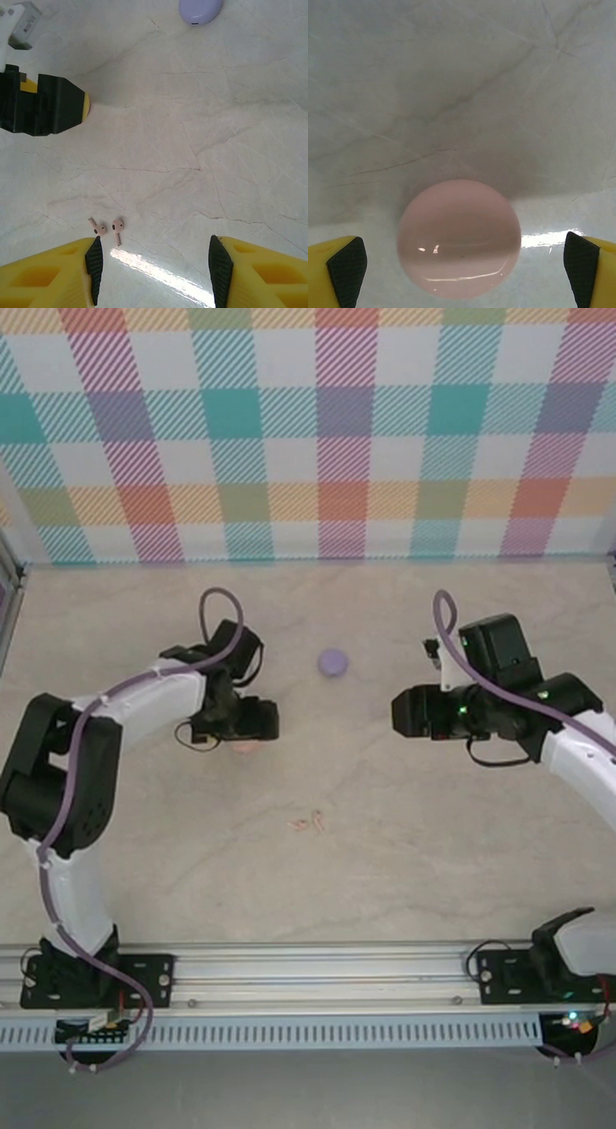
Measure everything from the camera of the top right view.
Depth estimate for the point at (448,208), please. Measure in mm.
92 mm
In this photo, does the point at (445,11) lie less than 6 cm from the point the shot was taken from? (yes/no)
no
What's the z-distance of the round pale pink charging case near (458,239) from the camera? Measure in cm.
9.3 cm
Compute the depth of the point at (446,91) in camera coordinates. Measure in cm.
10.0 cm
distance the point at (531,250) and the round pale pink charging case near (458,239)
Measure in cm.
4.6 cm
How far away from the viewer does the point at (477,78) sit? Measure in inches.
3.9 in
